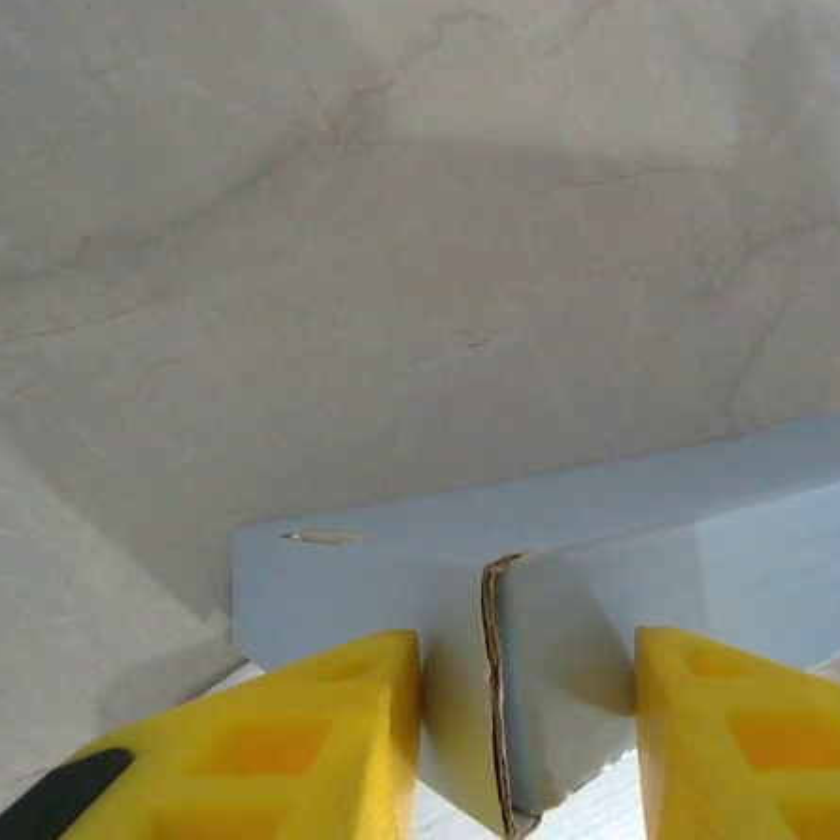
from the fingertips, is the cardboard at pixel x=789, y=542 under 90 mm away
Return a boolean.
true
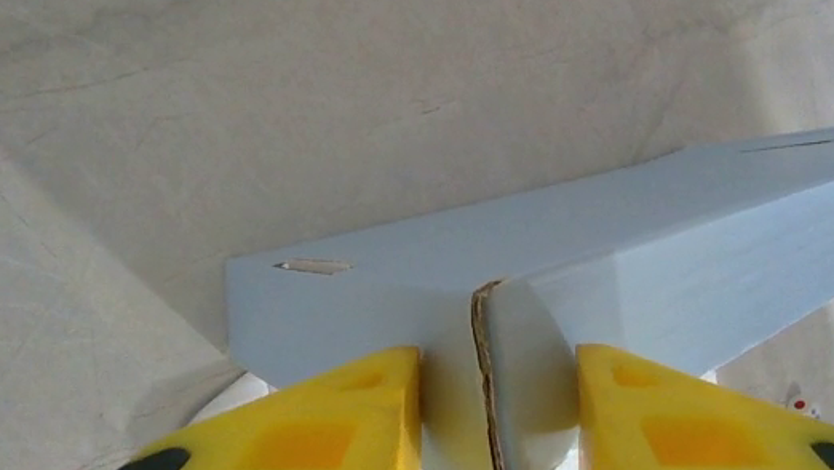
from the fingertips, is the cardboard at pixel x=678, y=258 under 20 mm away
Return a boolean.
false
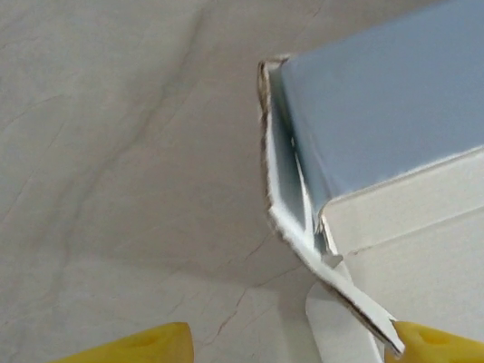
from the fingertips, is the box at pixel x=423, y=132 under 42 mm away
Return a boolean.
false
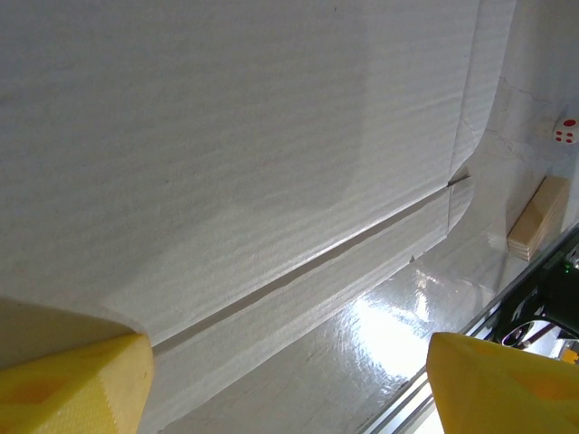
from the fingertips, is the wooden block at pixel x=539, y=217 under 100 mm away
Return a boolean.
false
